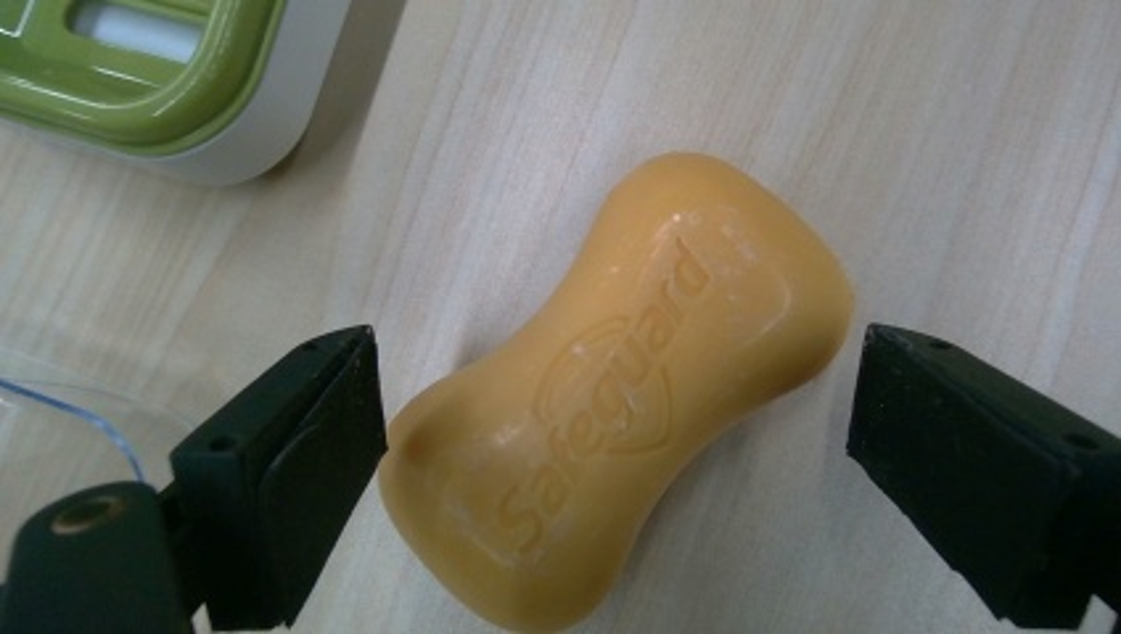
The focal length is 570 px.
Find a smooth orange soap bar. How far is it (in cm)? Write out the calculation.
Position in the image: (691, 323)
Opposite edges: (436, 572), (786, 209)
Span in pixels = √((786 - 436)² + (572 - 209)²) = 504 px
True span ≈ 9.0 cm
Depth = focal length · true span / span in pixels = 570 · 9.0 / 504 = 10.2 cm
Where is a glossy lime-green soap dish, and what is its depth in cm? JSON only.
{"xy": [175, 83], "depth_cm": 10.1}
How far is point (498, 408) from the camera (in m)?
0.099
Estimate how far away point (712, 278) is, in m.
0.098
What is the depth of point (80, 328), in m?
0.137
